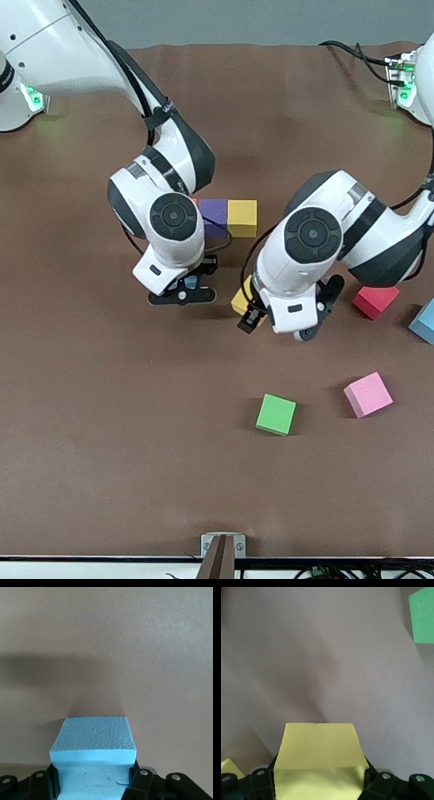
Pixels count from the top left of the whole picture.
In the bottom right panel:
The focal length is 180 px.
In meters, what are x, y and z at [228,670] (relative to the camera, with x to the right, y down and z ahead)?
(-0.147, -0.034, 0.267)

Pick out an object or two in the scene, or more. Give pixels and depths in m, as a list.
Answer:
- yellow block [318,760]: 0.116 m

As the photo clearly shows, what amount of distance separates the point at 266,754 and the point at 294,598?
24.8cm

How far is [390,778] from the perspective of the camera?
11.0 centimetres

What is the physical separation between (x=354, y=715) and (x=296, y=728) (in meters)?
0.145

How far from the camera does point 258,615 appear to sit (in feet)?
0.795

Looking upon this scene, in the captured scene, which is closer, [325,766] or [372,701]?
[325,766]

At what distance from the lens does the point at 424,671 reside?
0.833ft

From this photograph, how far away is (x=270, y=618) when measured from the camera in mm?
243

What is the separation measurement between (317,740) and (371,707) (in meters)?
0.157

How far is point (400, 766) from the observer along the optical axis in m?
0.303

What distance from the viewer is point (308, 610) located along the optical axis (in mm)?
237

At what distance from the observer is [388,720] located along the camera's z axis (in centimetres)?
27.9

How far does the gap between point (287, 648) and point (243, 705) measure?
0.380 ft

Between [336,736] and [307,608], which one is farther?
[307,608]

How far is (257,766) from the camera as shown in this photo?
31.6 centimetres

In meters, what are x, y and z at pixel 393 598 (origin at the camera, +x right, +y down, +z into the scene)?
(0.086, -0.124, 0.229)

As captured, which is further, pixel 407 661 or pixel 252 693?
pixel 252 693
